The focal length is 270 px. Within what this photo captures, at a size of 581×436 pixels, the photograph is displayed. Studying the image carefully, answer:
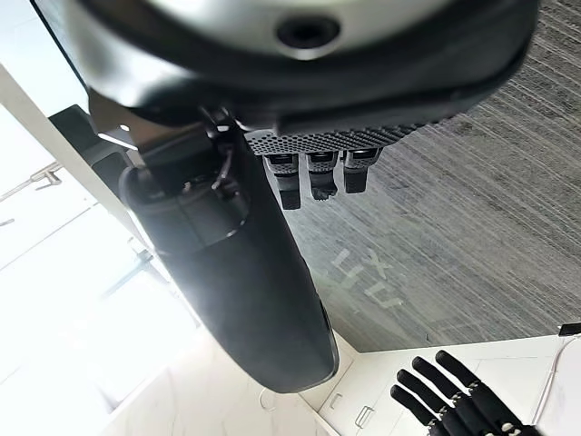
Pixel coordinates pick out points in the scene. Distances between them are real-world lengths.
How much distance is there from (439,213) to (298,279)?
1.049 meters

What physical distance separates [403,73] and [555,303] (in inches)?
48.46

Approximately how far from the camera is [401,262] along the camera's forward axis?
136.3 centimetres

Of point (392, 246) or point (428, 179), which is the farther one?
point (392, 246)

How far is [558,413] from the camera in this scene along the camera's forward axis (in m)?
0.690

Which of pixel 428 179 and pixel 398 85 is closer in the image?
pixel 398 85

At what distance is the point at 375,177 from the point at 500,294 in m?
0.645

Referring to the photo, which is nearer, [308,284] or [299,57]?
[299,57]

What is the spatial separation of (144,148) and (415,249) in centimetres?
130.9

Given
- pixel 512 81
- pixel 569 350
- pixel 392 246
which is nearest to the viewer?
pixel 512 81

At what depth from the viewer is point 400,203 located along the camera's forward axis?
1.089m

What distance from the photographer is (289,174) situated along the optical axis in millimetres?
155

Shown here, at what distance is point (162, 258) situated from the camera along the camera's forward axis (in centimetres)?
6.7

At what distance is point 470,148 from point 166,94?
0.899 meters

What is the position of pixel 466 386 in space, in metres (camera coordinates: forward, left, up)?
(0.278, -0.180, -0.161)

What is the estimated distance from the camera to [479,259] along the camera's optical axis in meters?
0.993

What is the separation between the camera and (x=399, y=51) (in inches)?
1.78

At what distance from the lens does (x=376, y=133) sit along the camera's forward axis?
0.262ft

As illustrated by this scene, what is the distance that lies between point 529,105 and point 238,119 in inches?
31.85

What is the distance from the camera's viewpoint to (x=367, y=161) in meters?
0.150

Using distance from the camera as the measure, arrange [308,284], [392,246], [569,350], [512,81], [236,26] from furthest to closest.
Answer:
[392,246]
[569,350]
[512,81]
[308,284]
[236,26]

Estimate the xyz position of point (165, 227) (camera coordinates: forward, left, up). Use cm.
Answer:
(6.2, 2.8, 0.0)

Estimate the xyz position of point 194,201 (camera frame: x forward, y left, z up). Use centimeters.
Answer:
(6.1, 2.1, 0.6)
